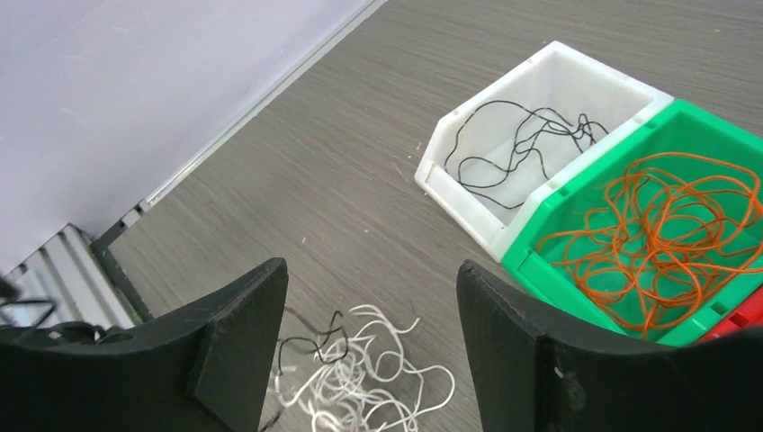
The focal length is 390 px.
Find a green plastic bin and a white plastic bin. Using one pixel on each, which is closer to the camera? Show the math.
Green plastic bin: pixel (685, 130), depth ≈ 29.4 cm
White plastic bin: pixel (562, 81), depth ≈ 37.3 cm
Comparison: 29.4 < 37.3
Closer: green plastic bin
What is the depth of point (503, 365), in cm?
9.6
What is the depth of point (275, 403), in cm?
33.8
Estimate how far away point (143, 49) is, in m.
0.497
